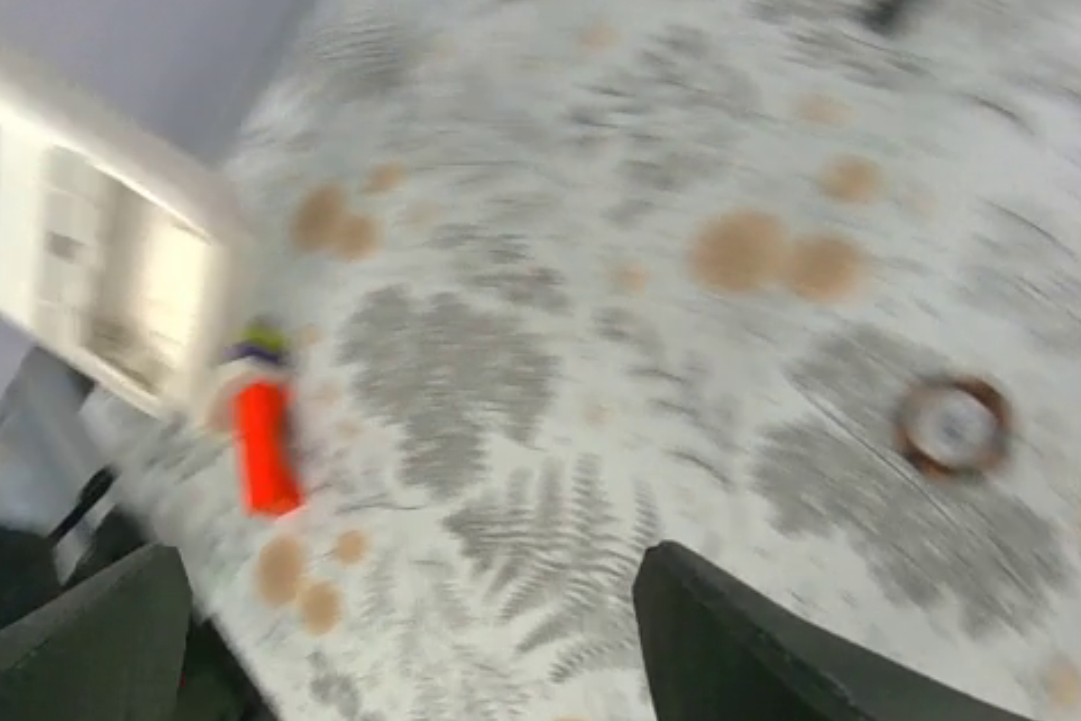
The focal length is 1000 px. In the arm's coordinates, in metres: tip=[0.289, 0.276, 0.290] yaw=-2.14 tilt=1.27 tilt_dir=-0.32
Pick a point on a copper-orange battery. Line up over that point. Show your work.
Copper-orange battery: pixel (274, 497)
Going straight down, the gripper lands at: (908, 668)
Error right in the image ≈ -0.313 m
Error up in the image ≈ 0.110 m
Image right, in the arm's axes = (cos(yaw), sin(yaw)) = (cos(-2.14), sin(-2.14)) = (-0.539, -0.842)
Image up, in the arm's axes = (-sin(yaw), cos(yaw)) = (0.842, -0.539)
Move = error right * image right + error up * image up = -0.313 * (-0.539, -0.842) + 0.110 * (0.842, -0.539) = (0.261, 0.204) m
Goal = tip + move = (0.289, 0.276) + (0.261, 0.204) = (0.550, 0.480) m
Length of the move = sqrt(0.261^2 + 0.204^2) = 0.331 m
Lined up before moving (within 0.02 m)? 0.331 >= 0.02, so no
